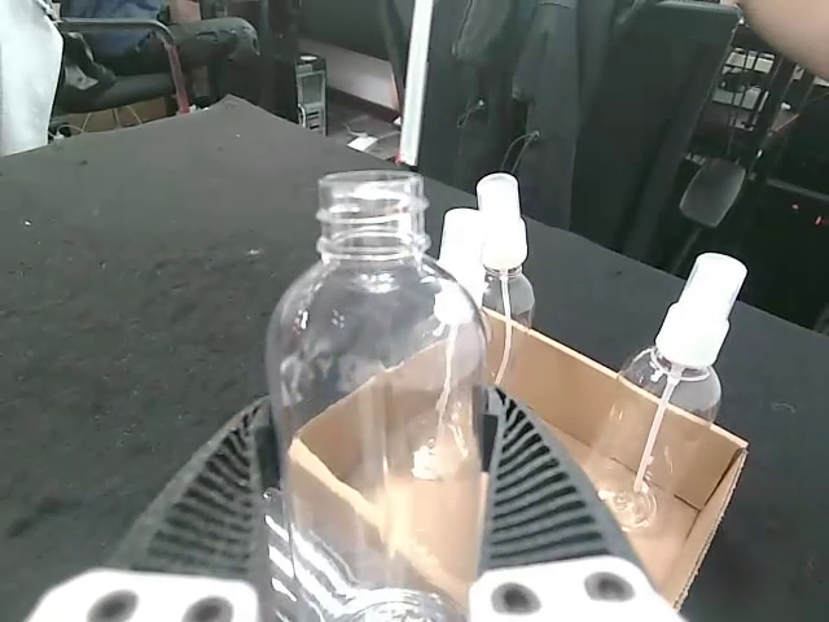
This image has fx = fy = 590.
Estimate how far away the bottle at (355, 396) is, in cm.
13.9
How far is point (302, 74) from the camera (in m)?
1.734
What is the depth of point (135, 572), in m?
0.094
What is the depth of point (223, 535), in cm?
10.9
